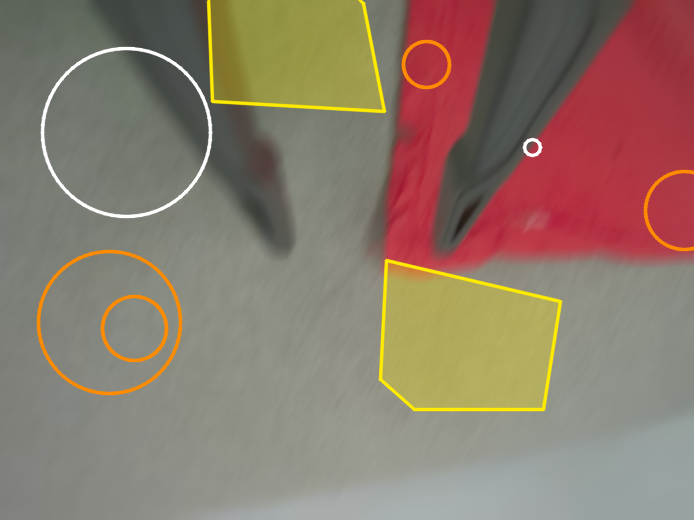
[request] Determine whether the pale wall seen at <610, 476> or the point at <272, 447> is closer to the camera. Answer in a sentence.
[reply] That would be the point at <272, 447>.
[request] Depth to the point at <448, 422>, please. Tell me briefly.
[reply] 25.1 cm, roughly.
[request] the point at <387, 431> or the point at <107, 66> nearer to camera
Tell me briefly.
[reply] The point at <107, 66>, it seems.
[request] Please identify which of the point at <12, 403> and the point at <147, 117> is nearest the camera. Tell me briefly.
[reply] Going with the point at <147, 117>.
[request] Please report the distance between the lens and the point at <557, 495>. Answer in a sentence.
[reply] I'd say 42.3 cm.
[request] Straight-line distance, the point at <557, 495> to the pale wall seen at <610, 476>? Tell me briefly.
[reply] Just about 9.1 cm.
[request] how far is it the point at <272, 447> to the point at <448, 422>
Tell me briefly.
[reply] Estimated: 12.6 cm.
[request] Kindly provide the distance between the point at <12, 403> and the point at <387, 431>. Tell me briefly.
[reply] approx 22.1 cm
